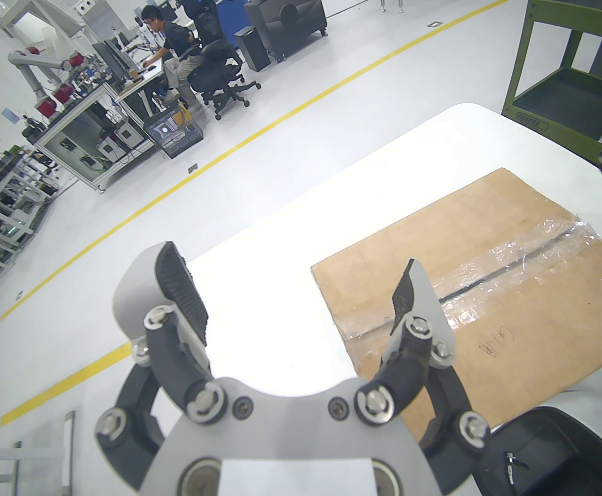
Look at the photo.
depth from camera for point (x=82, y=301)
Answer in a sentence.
Looking through the camera, point (x=82, y=301) is about 186.7 cm away.
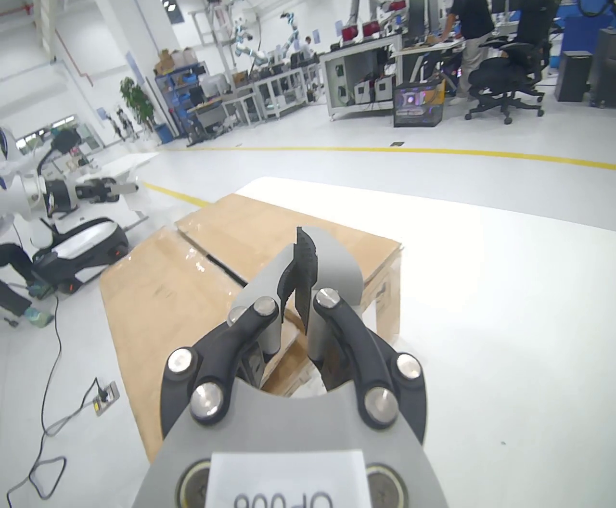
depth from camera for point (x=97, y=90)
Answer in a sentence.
Looking through the camera, point (x=97, y=90) is about 490.9 cm away.
